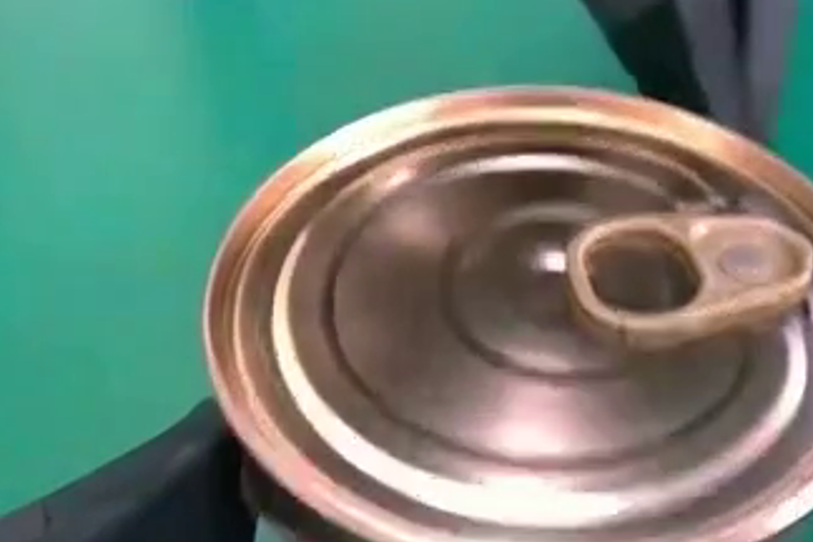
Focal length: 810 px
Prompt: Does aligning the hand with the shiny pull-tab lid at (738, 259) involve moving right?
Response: yes

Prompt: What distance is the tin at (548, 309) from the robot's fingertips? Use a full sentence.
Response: The tin at (548, 309) sits 19 mm from the gripper's fingertips.

